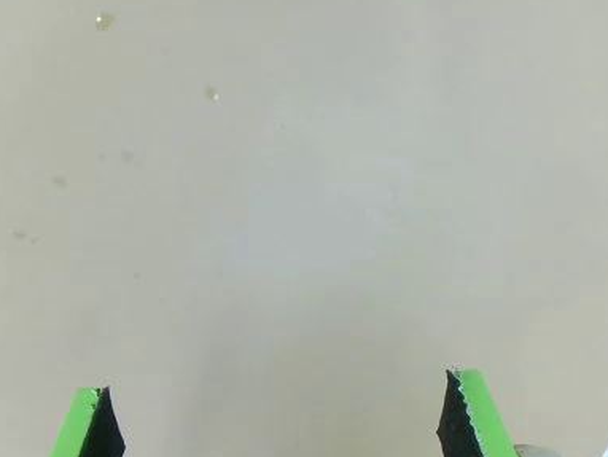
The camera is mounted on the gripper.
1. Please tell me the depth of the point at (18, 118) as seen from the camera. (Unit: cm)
about 37.4 centimetres
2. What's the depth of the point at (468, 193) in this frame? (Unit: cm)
about 36.1 centimetres
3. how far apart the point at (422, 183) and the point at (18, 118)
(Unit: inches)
about 11.2 inches
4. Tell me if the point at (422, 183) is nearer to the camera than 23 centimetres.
nope
